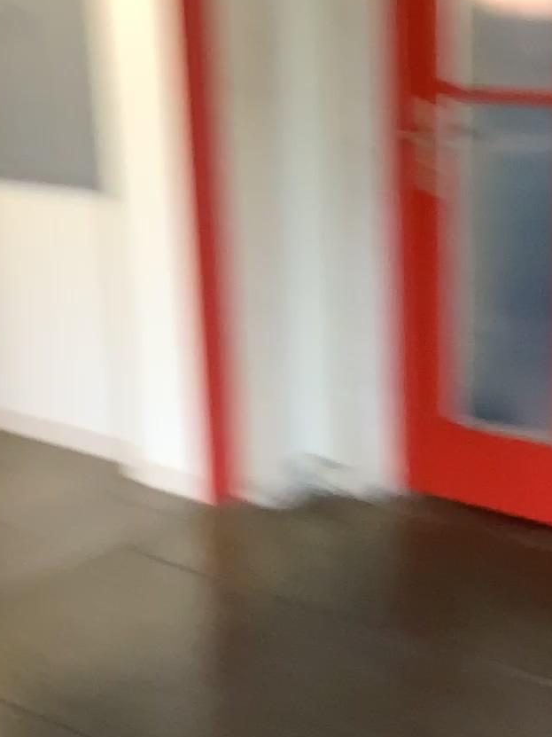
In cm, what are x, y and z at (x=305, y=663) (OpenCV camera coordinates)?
(6, 63, 304)

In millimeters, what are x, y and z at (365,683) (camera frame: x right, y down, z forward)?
(185, 653, 2939)

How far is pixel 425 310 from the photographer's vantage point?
376cm

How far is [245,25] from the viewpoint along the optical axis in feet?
11.8

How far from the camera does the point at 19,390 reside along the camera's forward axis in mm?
4689

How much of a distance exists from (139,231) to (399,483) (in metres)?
0.99

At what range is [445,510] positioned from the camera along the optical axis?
3856 millimetres

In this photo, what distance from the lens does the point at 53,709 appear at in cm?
291

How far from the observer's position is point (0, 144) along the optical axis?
4402mm

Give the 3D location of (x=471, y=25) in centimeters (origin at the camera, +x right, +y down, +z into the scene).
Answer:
(48, -85, 353)

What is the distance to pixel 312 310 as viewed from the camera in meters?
3.84

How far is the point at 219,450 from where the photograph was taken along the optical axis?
13.0 ft

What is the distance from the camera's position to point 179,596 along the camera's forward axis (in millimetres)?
3409
